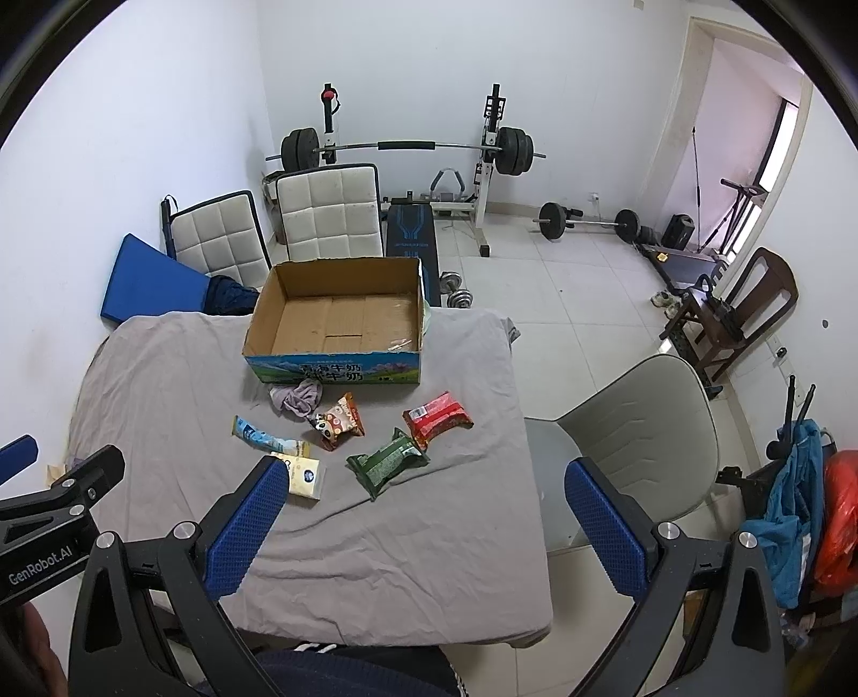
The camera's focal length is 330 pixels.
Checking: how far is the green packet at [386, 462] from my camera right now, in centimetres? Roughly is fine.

53 centimetres

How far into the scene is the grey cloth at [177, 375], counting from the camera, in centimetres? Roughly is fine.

60 centimetres

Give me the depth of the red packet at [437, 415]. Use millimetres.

578 millimetres

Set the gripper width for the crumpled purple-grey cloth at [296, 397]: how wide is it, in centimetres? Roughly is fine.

6 centimetres

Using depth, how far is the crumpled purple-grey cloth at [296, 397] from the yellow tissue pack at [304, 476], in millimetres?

153 millimetres

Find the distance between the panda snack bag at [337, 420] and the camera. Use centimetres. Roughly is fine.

55 centimetres

